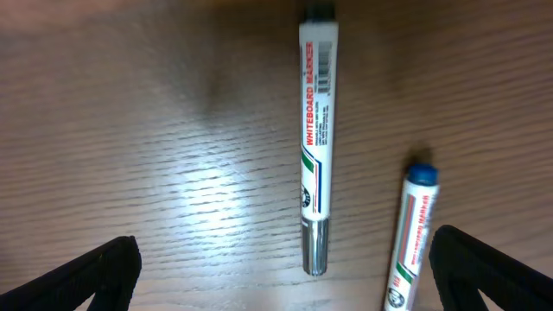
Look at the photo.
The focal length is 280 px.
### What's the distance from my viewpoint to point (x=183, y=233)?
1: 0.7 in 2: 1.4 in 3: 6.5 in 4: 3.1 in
3

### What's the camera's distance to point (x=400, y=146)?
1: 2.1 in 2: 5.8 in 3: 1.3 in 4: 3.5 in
2

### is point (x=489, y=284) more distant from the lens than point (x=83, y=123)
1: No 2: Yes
1

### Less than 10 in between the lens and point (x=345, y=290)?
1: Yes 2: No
1

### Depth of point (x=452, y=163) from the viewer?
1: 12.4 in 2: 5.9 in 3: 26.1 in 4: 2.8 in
2

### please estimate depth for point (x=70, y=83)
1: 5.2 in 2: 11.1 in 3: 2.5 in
1

